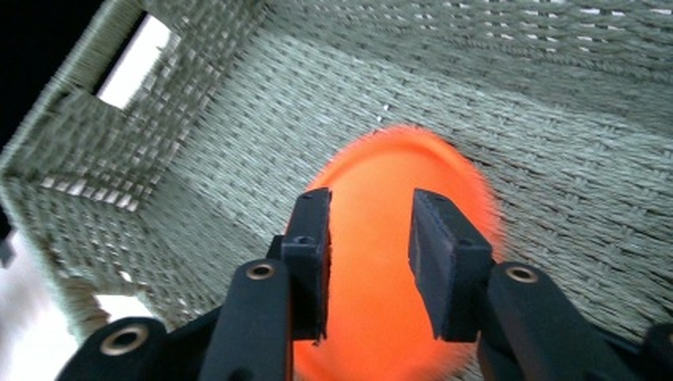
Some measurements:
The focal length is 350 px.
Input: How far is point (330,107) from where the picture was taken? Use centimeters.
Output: 27.4
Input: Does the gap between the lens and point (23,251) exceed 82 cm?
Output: no
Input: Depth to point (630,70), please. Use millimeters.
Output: 186
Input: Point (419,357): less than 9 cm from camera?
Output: no
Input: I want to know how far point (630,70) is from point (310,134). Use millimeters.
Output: 202
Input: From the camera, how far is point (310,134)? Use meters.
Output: 0.275
